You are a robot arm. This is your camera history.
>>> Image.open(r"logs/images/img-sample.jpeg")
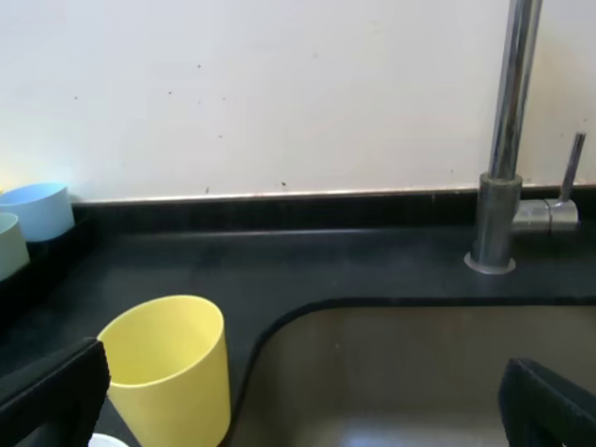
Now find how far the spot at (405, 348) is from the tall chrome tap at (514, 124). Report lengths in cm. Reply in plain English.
Straight-line distance, the tall chrome tap at (514, 124) to the spot at (405, 348): 21.9 centimeters.
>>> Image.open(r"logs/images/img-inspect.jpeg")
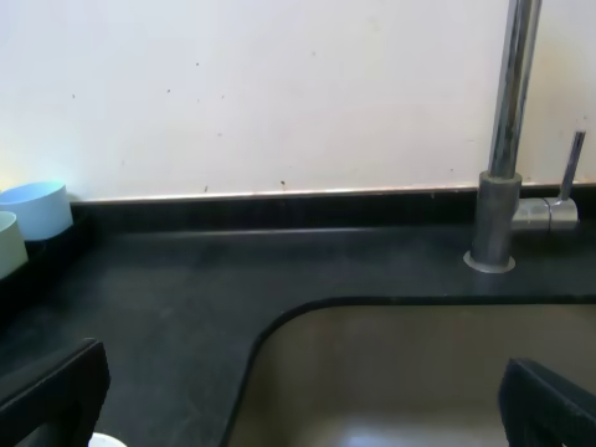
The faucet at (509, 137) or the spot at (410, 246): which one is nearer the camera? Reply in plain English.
Of the faucet at (509, 137) and the spot at (410, 246), the one in front from the camera's view is the faucet at (509, 137).
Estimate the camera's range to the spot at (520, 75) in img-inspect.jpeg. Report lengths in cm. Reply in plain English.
Looking through the camera, the spot at (520, 75) in img-inspect.jpeg is about 32.6 centimeters away.
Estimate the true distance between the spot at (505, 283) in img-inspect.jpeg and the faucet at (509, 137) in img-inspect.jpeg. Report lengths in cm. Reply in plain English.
The 3D distance between the spot at (505, 283) in img-inspect.jpeg and the faucet at (509, 137) in img-inspect.jpeg comes to 13.5 centimeters.
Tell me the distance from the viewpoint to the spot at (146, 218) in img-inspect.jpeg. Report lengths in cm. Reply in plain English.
The range from the camera to the spot at (146, 218) in img-inspect.jpeg is 52.9 centimeters.
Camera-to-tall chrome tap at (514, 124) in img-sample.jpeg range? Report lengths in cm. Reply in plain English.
The camera is separated from the tall chrome tap at (514, 124) in img-sample.jpeg by 34.4 centimeters.
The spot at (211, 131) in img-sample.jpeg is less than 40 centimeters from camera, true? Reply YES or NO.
NO
